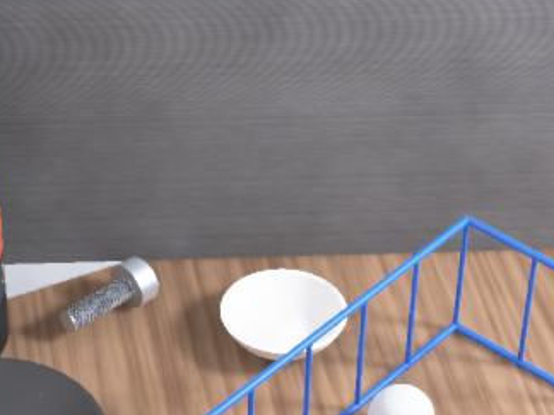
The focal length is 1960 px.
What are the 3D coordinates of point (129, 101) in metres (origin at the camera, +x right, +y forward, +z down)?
(-0.092, 1.229, -0.066)

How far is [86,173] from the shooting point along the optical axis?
1261 mm

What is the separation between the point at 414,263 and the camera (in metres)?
1.175

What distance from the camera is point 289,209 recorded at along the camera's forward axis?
129.2cm

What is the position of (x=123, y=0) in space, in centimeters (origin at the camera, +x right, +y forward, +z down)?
(-9.2, 118.2, -12.4)

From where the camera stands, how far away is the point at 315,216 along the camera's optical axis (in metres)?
1.297

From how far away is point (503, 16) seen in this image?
1210 mm

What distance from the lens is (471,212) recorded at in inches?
51.41

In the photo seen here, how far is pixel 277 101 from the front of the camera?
1.237m

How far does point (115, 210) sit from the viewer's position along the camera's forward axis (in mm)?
1282

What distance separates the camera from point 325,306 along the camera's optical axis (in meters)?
1.261
